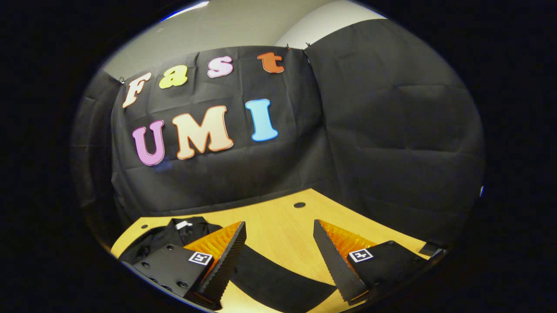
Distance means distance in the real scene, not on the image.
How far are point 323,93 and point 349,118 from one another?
0.312 meters

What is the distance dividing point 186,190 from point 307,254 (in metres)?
0.775

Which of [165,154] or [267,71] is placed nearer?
[165,154]

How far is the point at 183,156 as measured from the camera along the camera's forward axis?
0.728 metres

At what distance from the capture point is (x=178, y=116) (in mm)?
694

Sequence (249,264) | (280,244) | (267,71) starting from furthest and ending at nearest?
(267,71)
(280,244)
(249,264)

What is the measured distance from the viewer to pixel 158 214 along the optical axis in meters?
0.677

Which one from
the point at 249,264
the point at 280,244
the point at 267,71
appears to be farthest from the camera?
the point at 267,71

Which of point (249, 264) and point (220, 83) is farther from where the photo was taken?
point (220, 83)

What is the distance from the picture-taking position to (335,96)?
2.594 feet

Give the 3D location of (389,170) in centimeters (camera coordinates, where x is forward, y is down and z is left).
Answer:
(60.3, -0.1, -62.6)

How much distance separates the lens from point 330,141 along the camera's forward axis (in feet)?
3.251

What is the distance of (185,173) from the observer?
739 millimetres

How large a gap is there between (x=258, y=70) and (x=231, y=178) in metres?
0.912

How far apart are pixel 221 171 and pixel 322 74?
1.057 metres

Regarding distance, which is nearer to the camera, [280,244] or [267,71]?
[280,244]

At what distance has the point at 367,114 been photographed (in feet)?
2.078

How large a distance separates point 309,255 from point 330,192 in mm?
842

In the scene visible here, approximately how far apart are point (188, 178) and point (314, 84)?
46.79 inches

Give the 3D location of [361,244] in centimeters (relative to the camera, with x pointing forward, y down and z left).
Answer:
(8.5, 6.8, -7.0)

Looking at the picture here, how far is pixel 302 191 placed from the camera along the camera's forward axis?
0.722 metres

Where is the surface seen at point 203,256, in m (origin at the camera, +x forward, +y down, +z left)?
(0.069, 0.065, 0.048)

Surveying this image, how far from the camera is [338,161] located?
3.221ft
